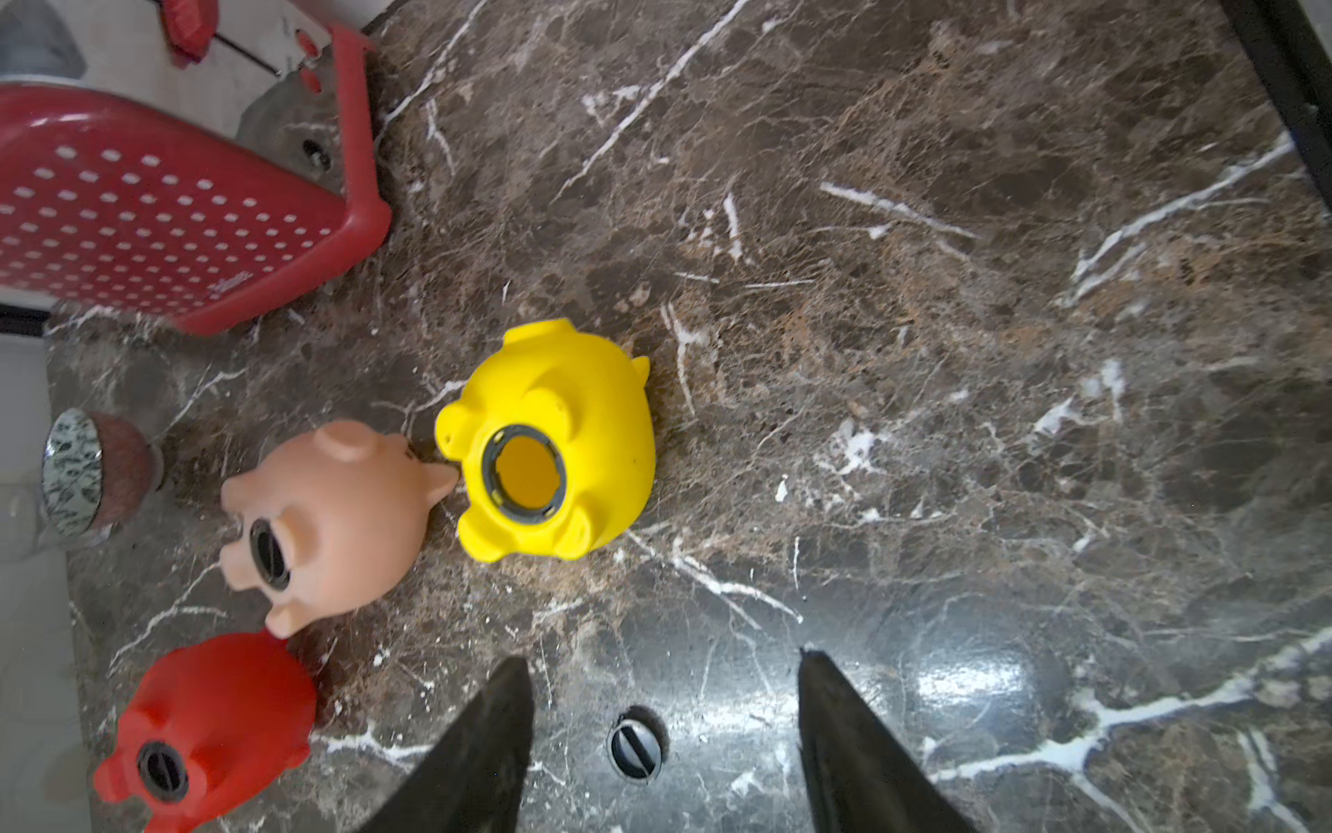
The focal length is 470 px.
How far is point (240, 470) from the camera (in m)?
0.453
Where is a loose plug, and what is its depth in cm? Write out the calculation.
Location: (637, 744)
Edges: (623, 777), (653, 710)
Apparent size = sqrt((653 - 623)**2 + (777 - 710)**2) = 73 px
Real size ~ 4.7 cm
Distance = focal length * real size / apparent size = 470 * 4.7 / 73 = 30.3 cm
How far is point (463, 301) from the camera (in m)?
0.361
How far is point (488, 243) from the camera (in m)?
0.355
